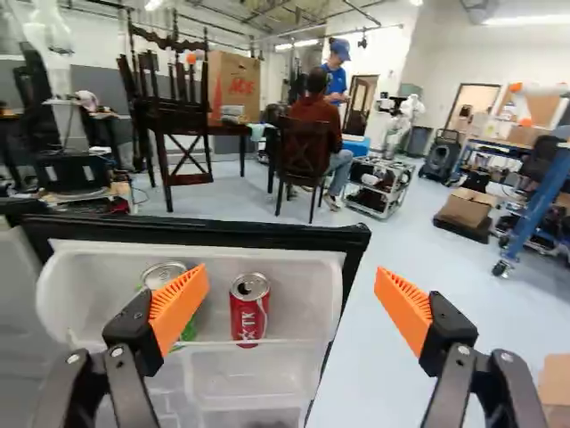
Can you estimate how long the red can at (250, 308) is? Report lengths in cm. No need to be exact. 9 cm
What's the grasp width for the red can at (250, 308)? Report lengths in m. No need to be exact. 0.05 m
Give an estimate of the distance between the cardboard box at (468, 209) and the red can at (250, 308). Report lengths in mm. 2743 mm
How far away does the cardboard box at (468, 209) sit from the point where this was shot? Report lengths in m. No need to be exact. 2.24 m
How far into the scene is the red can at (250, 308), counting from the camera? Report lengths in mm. 276 mm
